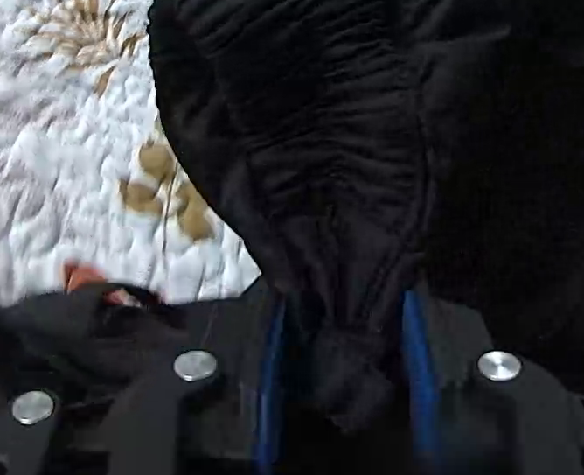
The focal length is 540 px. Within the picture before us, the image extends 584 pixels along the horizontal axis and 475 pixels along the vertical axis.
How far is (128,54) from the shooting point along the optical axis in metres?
0.312

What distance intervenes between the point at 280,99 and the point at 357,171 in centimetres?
2.8

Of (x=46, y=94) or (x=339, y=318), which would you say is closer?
(x=339, y=318)

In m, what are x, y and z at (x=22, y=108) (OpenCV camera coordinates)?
(-0.149, -0.064, 0.262)

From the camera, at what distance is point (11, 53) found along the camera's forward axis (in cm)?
27.0

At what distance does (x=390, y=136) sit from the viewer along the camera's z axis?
0.449 ft

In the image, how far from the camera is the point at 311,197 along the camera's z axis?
138mm

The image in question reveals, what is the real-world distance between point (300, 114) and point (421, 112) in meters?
0.032

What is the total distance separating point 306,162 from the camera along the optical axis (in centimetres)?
13.9

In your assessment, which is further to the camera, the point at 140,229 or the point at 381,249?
the point at 140,229

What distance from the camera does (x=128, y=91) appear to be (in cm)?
30.3

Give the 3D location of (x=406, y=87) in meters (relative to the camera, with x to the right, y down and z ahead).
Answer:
(0.030, -0.040, 0.137)

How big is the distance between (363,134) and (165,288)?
162 millimetres

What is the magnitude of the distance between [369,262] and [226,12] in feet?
0.251

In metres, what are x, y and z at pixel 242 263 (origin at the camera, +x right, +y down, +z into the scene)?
(-0.027, 0.015, 0.294)

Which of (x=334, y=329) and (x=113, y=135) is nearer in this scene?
(x=334, y=329)

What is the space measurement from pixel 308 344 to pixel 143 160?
199 millimetres

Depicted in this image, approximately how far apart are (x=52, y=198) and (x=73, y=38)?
4.33 inches

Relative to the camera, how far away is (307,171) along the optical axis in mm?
139

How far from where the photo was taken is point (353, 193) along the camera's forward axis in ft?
0.451

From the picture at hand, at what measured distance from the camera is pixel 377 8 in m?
0.138
